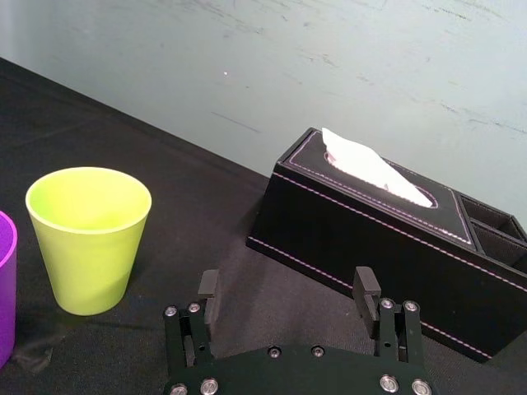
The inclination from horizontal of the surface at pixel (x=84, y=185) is 79°.
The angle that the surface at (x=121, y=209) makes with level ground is 81°.
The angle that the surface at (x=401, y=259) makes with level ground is 89°.
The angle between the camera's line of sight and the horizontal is 31°.
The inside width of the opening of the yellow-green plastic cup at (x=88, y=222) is 6.0 centimetres.
